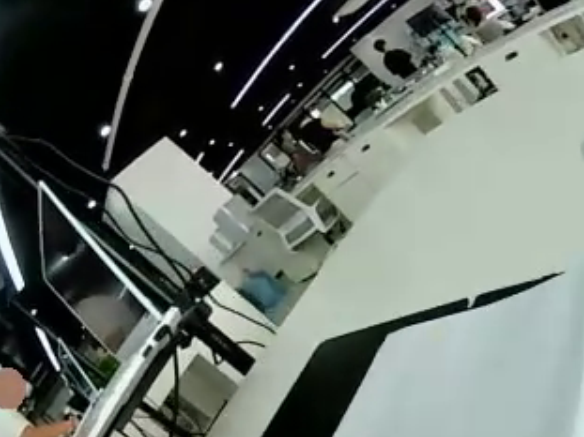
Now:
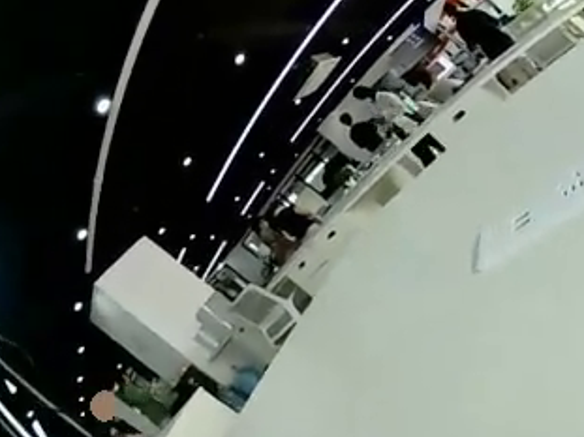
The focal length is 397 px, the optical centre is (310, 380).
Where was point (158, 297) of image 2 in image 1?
[176, 196]
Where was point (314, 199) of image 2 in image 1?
[338, 117]
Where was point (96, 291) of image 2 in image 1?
[112, 189]
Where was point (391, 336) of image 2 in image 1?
[550, 190]
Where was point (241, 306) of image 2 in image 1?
[262, 210]
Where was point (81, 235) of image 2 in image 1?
[104, 131]
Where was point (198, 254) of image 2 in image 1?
[215, 159]
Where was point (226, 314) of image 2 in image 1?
[245, 217]
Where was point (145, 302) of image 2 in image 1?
[162, 202]
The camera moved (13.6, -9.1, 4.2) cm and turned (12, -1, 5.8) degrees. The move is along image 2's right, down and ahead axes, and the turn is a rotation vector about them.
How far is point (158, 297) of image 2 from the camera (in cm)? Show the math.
In image 1: (176, 196)
Lens distortion: too large to triangulate
Estimated depth ~ 423.7 cm
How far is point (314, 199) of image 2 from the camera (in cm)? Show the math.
In image 1: (338, 117)
Lens distortion: too large to triangulate
Estimated depth ~ 476.4 cm
